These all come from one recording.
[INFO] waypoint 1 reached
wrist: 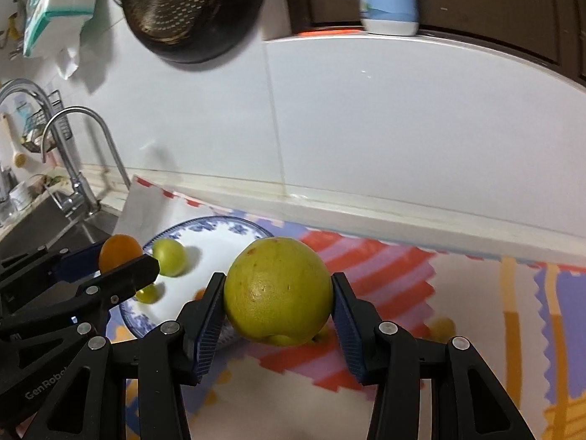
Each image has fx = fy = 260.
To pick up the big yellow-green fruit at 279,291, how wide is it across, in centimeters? About 4.6 cm
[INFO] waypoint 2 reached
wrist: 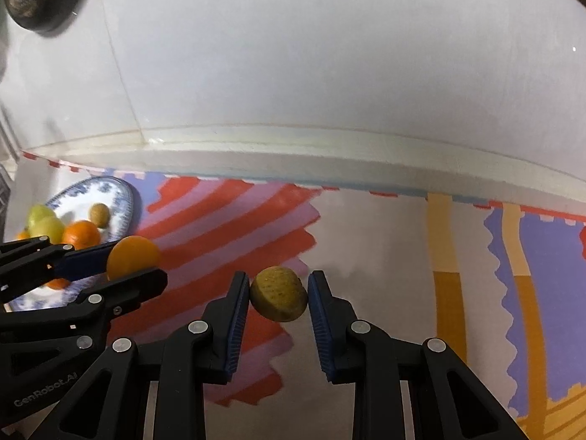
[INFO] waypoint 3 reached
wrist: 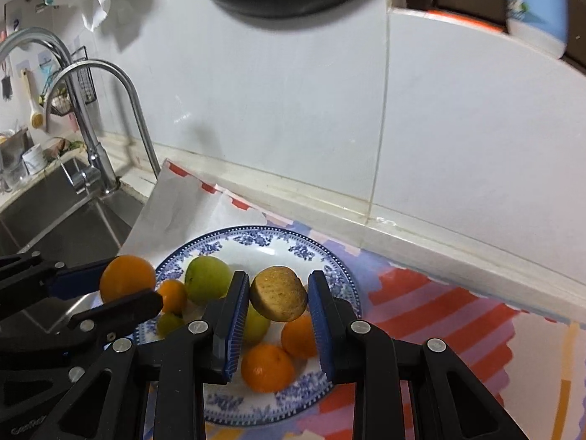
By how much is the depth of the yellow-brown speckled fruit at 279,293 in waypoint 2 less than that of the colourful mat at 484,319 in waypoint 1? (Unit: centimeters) 8.4 cm
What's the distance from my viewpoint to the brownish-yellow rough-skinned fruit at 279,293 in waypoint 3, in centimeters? About 11.8 cm
